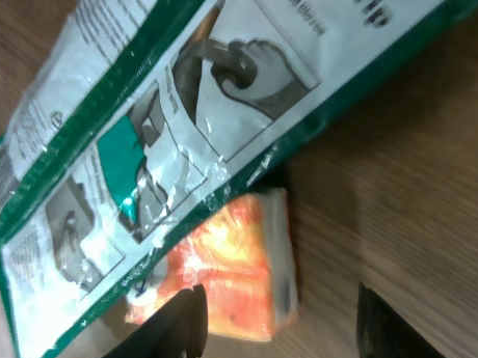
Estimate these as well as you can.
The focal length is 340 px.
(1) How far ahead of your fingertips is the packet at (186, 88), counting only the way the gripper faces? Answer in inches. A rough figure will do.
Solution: 2 inches.
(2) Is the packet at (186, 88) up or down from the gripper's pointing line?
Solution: It's up in the gripper's frame.
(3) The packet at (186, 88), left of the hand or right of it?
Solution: Easy: left.
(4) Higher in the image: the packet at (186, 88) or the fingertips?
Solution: In the image, the packet at (186, 88) appears higher than the fingertips.
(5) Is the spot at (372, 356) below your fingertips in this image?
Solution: Yes.
